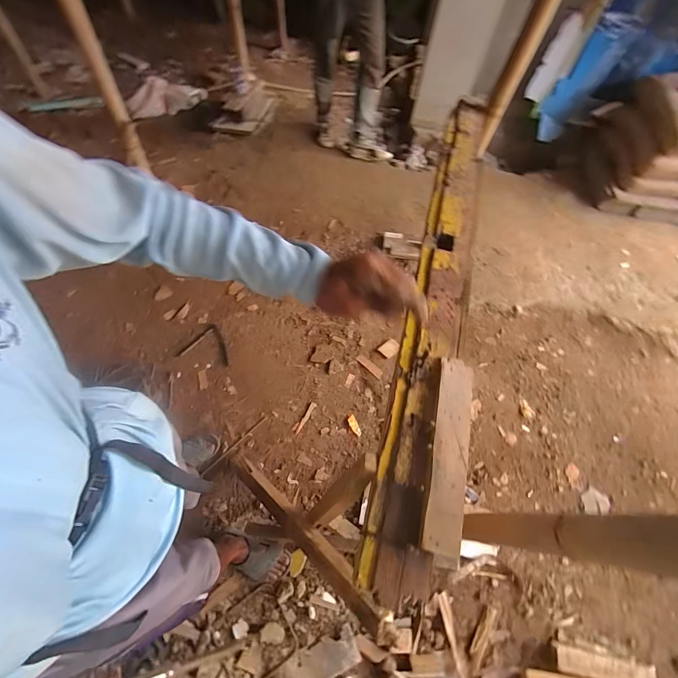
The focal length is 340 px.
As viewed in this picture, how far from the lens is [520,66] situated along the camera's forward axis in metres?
1.055

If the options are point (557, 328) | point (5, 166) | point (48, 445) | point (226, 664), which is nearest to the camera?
point (5, 166)

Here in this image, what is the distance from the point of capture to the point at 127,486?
17.02 inches

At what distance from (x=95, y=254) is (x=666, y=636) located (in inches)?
75.53

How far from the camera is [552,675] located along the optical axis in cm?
103.7

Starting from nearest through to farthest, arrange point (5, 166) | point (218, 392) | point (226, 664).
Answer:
point (5, 166) → point (226, 664) → point (218, 392)

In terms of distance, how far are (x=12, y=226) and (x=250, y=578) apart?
1258 millimetres

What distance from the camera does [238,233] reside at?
37.6 centimetres

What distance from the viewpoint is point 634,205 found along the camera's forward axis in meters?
1.952

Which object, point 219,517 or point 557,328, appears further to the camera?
point 557,328

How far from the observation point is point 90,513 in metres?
0.376

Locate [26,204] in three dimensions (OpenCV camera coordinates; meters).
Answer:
(-0.234, -0.101, 0.256)

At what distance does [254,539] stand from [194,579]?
0.569 meters

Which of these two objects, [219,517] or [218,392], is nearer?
[219,517]

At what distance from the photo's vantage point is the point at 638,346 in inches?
63.30

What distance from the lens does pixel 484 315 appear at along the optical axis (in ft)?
5.267

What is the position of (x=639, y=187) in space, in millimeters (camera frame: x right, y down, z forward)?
(1677, -842, 1905)

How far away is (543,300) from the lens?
5.500ft

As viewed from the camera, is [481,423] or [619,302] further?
[619,302]

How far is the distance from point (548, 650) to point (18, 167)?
165.5 cm

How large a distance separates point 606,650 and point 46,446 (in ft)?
5.364

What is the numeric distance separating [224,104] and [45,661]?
271.4cm

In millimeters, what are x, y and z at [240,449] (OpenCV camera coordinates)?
(-385, 431, 1332)
